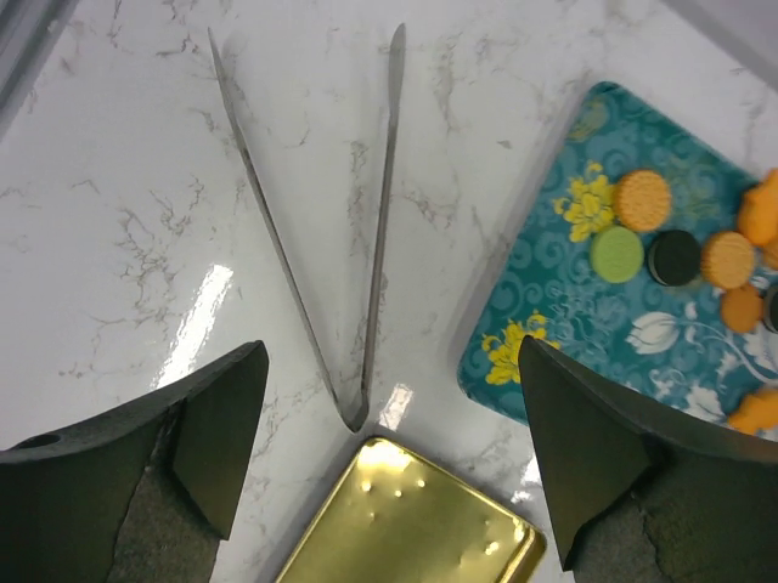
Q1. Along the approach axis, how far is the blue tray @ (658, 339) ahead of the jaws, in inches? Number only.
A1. 5.5

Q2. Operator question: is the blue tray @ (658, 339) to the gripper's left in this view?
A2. no

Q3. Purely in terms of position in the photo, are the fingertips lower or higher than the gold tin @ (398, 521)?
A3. higher

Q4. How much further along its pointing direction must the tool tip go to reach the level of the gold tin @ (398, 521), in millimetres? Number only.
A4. 14

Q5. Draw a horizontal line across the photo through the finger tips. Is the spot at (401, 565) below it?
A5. yes

